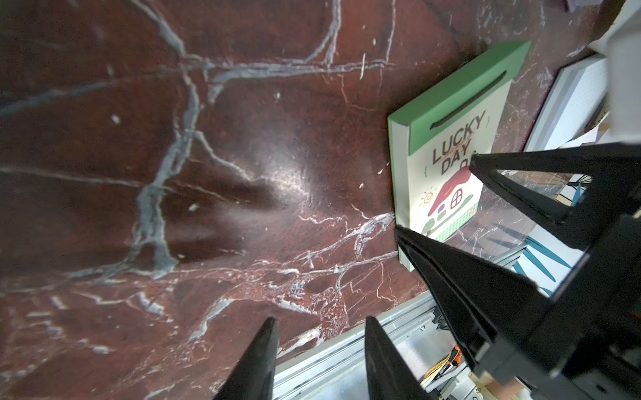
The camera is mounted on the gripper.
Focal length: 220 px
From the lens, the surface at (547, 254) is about 57.0 centimetres away.
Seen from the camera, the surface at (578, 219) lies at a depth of 13.4 centimetres.
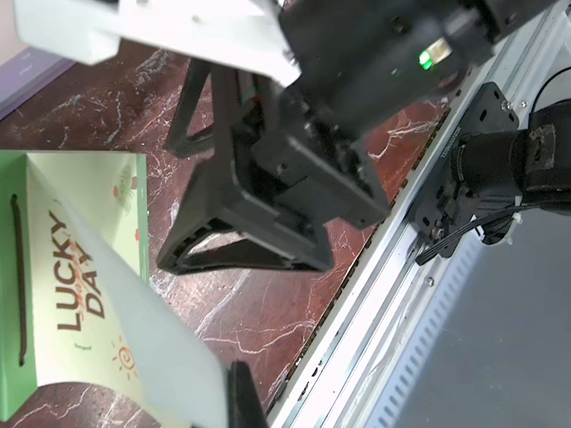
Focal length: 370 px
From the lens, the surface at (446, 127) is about 44.3 centimetres away.
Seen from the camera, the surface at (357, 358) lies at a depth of 39.2 centimetres.
